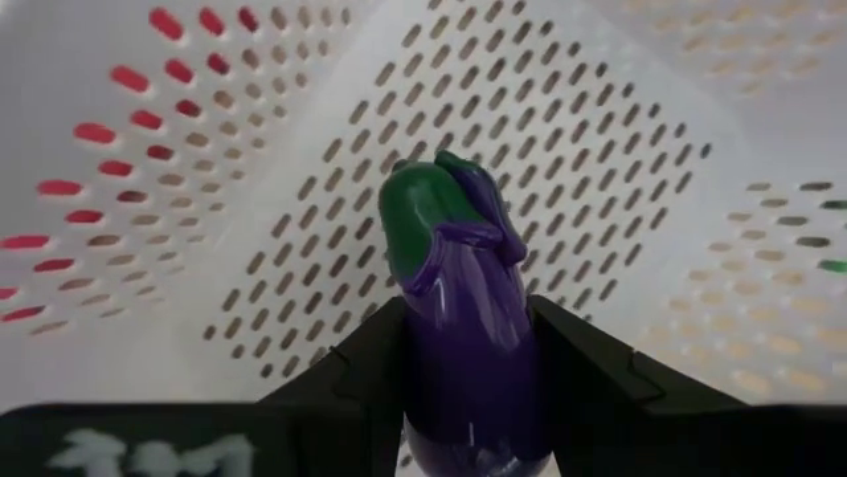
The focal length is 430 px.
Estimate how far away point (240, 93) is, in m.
0.100
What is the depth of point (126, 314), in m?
0.117
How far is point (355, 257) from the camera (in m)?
0.123
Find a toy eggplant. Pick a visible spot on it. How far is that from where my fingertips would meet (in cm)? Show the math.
Where the fingertips would meet: pixel (467, 313), depth ≈ 10.9 cm
Toy eggplant: pixel (474, 406), depth ≈ 6.8 cm
Ahead = object depth - fingertip depth = 6.8 - 10.9 = -4.1 cm
Right of the fingertips ≈ -0.3 cm
Down from the fingertips ≈ 0.8 cm
Distance = √(ahead² + right² + down²) = √((-4.1)² + (-0.3)² + 0.8²) = 4.2 cm
